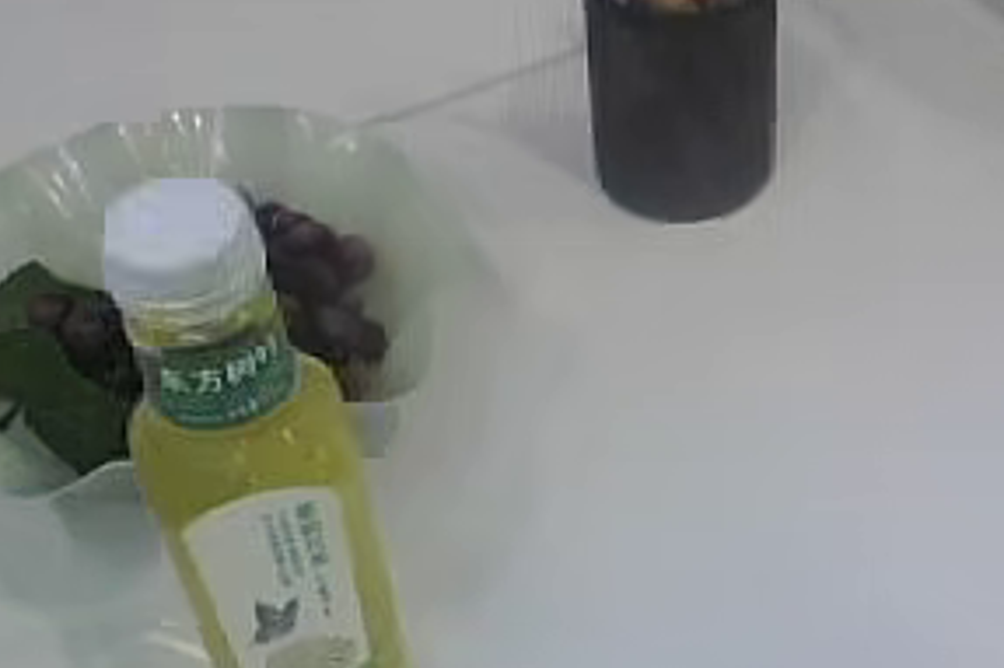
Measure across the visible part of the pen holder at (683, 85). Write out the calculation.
True size ≈ 7.6 cm
Edges: (591, 76), (775, 60)
Size in pixels = √((775 − 591)² + (76 − 60)²) = 185 px
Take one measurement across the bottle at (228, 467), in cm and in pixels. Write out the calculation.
True size ≈ 6.0 cm
Edges: (145, 495), (351, 426)
Size in pixels = √((351 − 145)² + (495 − 426)²) = 217 px
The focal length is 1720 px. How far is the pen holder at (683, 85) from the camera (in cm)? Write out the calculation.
Distance = focal length × true size / size in pixels = 1720 × 7.6 / 185 = 70.7 cm
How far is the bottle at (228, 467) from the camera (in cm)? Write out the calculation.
Distance = focal length × true size / size in pixels = 1720 × 6.0 / 217 = 47.6 cm
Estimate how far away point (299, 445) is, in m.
0.479
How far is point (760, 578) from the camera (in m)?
0.606
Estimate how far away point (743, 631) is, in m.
0.591
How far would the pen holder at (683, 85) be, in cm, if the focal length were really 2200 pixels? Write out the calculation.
Distance = focal length × true size / size in pixels = 2200 × 7.6 / 185 = 90.4 cm
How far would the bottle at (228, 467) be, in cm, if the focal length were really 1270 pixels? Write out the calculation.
Distance = focal length × true size / size in pixels = 1270 × 6.0 / 217 = 35.1 cm
